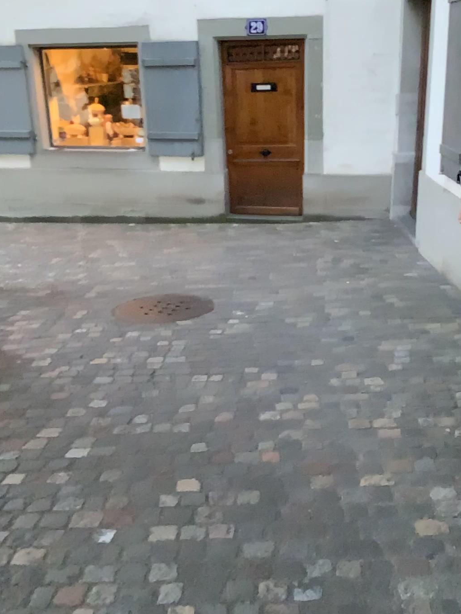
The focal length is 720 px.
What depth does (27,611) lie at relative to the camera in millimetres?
2120

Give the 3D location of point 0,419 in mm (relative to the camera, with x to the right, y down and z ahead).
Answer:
(-1093, 532, 3493)

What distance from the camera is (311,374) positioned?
12.3 feet

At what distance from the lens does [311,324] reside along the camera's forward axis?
4607 mm

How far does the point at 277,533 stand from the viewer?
2.39 m

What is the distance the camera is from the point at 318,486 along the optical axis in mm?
2664

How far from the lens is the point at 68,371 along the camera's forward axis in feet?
13.3

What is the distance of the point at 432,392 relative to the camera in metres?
3.41

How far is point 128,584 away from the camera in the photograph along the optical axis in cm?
220

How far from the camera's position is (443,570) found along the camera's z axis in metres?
2.14

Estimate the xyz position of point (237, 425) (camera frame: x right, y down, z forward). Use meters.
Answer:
(0.03, 0.53, 3.23)

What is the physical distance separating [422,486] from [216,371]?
154 cm

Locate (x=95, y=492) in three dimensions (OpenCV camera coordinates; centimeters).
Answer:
(-50, 69, 274)
